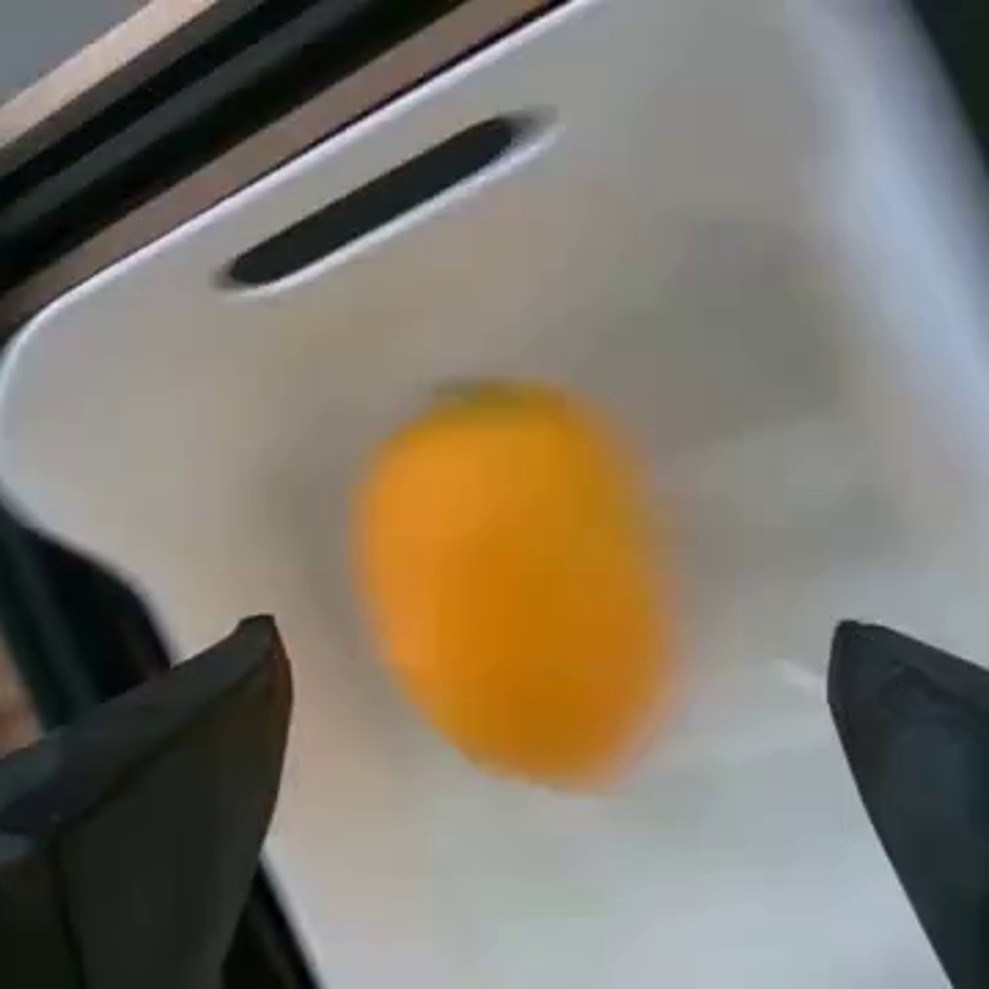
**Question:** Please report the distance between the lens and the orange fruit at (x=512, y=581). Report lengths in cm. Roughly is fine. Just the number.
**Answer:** 16

